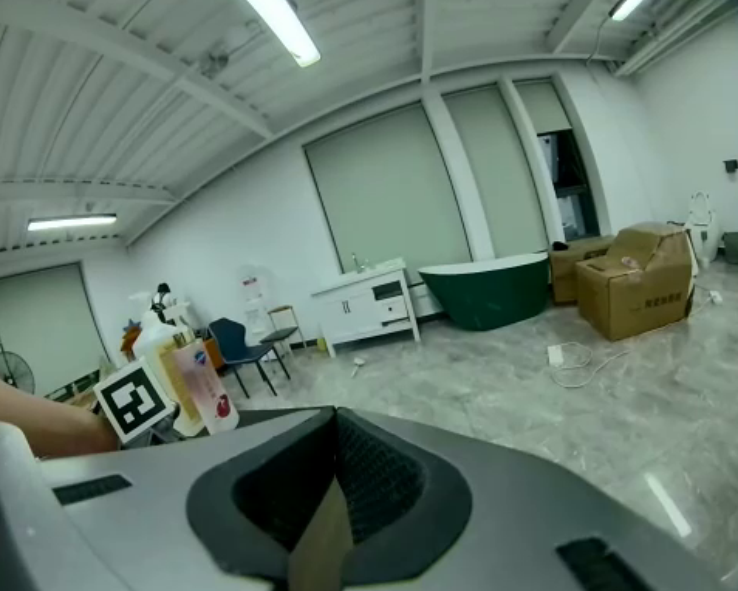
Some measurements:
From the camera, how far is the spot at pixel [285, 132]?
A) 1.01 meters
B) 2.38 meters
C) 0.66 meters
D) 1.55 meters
B
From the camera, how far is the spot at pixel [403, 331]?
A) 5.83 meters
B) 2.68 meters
B
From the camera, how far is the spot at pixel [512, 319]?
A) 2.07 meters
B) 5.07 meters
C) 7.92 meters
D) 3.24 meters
A
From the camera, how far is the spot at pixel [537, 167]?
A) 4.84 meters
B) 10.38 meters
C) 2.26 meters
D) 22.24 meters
C
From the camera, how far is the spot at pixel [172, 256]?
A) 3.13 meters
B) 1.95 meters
A
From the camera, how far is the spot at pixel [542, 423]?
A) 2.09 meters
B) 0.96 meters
B
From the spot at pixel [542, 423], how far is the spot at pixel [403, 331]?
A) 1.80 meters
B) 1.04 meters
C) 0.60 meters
A
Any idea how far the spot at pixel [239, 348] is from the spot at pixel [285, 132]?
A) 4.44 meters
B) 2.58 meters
B
